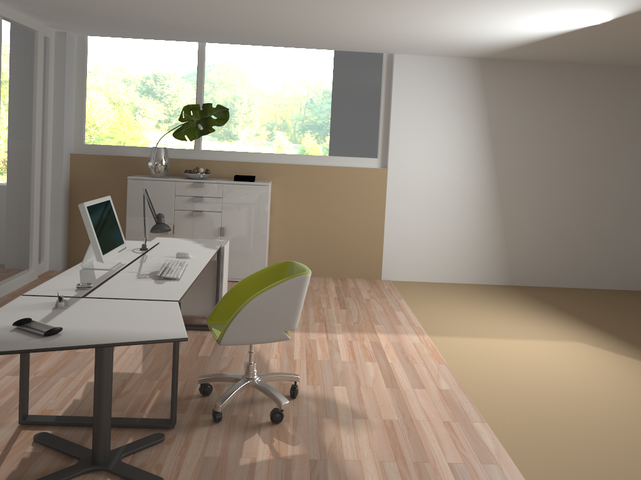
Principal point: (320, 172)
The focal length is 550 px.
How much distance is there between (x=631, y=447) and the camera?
2.97 m

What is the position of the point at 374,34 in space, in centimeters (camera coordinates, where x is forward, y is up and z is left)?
(530, 132, -52)

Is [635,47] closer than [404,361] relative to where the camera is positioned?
No

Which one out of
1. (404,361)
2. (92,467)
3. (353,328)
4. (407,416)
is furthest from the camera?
(353,328)

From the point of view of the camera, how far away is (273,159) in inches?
252

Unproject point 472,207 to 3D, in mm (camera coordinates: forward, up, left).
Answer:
(6444, -413, -1783)

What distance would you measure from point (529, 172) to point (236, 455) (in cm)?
491

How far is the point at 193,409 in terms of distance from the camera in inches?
123

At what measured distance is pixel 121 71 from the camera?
20.7ft

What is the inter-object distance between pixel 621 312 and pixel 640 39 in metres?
2.70

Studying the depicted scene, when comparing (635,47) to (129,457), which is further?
(635,47)

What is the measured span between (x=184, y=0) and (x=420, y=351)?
10.8 ft

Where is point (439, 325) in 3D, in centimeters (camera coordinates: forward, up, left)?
(488, -136, -105)

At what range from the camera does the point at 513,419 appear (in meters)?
3.22

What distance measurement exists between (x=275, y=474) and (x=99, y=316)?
1.10 metres

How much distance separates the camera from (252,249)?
5990 millimetres

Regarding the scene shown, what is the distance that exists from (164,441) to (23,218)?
351 centimetres

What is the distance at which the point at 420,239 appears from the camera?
6441 millimetres

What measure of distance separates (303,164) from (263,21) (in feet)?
6.43

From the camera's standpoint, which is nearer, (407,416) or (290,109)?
(407,416)

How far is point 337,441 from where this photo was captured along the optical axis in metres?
2.87

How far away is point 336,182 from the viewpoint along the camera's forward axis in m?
6.36

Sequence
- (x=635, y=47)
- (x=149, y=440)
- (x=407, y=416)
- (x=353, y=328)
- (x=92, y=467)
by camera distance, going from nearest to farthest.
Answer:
(x=92, y=467), (x=149, y=440), (x=407, y=416), (x=353, y=328), (x=635, y=47)
